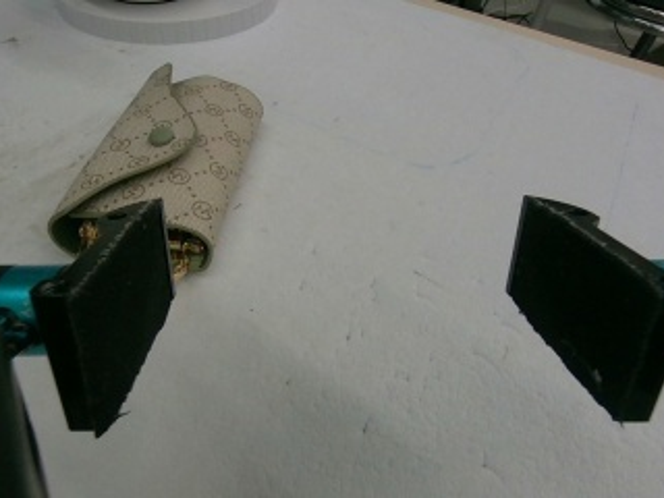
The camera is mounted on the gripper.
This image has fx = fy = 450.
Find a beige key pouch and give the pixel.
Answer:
164,160
